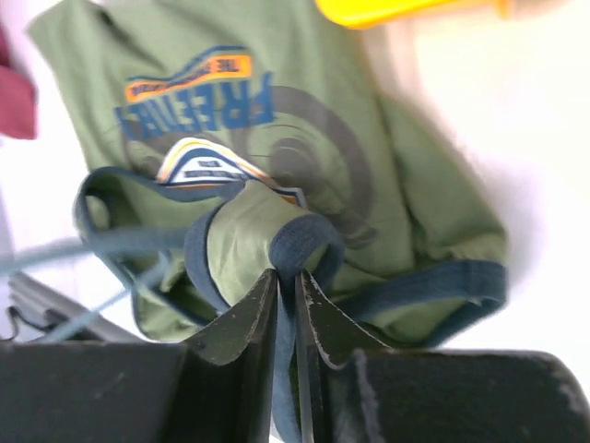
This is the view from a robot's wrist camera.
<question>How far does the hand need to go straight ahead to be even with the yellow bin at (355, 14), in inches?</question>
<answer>2.7</answer>
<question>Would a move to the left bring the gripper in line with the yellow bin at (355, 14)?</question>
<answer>no</answer>
